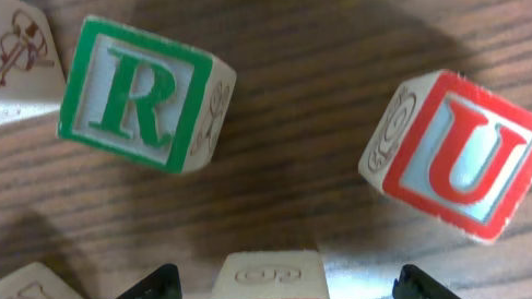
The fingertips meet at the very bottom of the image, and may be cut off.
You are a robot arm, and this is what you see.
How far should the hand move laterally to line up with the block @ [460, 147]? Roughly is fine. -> Right by 4 centimeters
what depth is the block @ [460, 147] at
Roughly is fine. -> 8 centimeters
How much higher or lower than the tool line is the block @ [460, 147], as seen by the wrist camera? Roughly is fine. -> Up by 4 centimeters
